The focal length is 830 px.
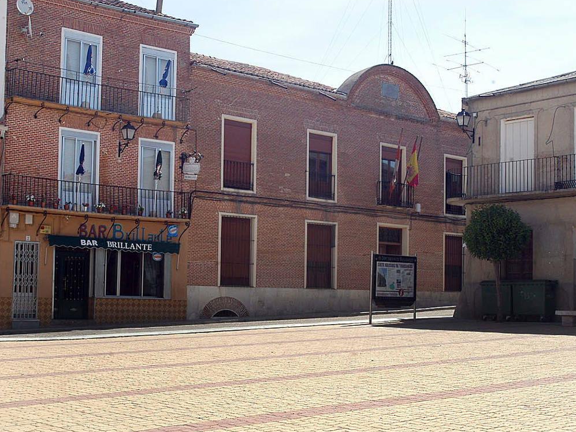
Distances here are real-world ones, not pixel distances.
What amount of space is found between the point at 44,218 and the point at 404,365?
14894 mm

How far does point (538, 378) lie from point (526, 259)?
1357 cm

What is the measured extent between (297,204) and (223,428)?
2249cm

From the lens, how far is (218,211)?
27.8 m

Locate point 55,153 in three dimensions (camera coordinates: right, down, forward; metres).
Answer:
(-6.93, -1.87, 24.94)

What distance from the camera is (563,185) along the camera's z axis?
22990mm

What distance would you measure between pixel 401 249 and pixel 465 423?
1011 inches

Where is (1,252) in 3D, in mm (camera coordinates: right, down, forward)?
(-8192, 1032, 23908)

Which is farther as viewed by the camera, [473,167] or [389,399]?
[473,167]

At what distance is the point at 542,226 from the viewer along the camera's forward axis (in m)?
23.5

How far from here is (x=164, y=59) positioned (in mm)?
27216

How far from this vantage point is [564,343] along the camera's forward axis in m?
15.9

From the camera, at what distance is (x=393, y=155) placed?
3324 centimetres

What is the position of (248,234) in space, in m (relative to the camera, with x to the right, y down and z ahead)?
(-1.35, 0.65, 28.72)

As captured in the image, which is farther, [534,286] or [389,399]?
[534,286]

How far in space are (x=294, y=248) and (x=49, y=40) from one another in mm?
10875

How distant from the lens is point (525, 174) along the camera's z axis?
24028 mm

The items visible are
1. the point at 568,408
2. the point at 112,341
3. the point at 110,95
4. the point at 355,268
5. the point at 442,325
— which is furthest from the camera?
the point at 355,268

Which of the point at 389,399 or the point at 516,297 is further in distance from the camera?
the point at 516,297

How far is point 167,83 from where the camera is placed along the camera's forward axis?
2712cm

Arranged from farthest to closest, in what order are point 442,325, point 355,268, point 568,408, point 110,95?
point 355,268
point 110,95
point 442,325
point 568,408

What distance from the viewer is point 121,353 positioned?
49.3 ft

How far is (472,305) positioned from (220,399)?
16.9m
